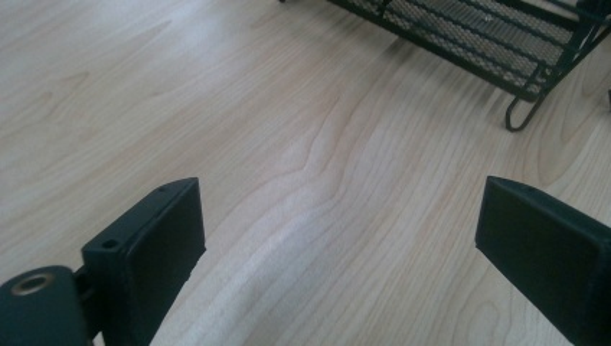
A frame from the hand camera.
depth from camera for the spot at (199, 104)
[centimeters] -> It's 20.2 centimeters away.
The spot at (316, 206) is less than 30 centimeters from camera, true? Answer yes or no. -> yes
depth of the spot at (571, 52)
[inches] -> It's 7.0 inches away.
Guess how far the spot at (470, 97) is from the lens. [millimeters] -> It's about 213 millimeters away.
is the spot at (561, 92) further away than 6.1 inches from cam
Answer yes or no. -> yes
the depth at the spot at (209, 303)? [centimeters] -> Its depth is about 14.7 centimeters.
